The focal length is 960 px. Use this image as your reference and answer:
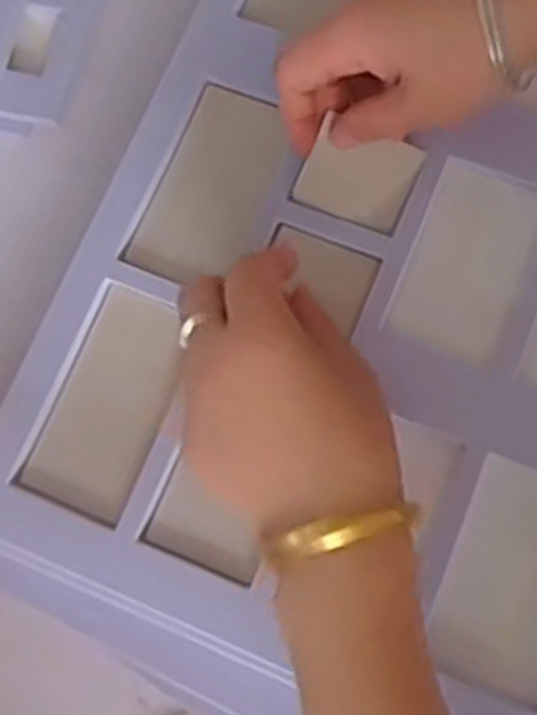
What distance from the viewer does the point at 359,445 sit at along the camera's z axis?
35.1 centimetres

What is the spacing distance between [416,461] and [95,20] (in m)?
0.307

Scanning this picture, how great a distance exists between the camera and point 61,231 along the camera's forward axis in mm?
541

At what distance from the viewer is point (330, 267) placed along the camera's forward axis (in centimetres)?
45.0

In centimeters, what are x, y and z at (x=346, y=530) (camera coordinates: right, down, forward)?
(2.8, 6.0, 34.8)

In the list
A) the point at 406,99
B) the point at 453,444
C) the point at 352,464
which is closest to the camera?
the point at 352,464

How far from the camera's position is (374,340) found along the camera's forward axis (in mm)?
440

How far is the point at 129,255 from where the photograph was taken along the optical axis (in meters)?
0.470

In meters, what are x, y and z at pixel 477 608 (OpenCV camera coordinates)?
(0.089, 0.105, 0.419)

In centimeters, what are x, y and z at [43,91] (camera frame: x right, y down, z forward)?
(-12.3, -14.6, 53.1)

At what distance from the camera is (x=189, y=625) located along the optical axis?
44.5cm

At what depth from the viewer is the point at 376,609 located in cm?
33.8

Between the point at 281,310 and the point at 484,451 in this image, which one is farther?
the point at 484,451

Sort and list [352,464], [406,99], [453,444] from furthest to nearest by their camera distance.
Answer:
1. [453,444]
2. [406,99]
3. [352,464]

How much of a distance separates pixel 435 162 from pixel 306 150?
0.062m

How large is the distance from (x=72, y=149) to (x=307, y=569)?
0.292m

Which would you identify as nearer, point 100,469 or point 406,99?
point 406,99

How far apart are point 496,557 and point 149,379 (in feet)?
0.572

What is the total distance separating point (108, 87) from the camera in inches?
21.39

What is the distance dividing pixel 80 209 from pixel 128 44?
0.099m

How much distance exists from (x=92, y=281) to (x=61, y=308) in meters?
0.019

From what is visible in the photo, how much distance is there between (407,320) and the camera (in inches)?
17.27
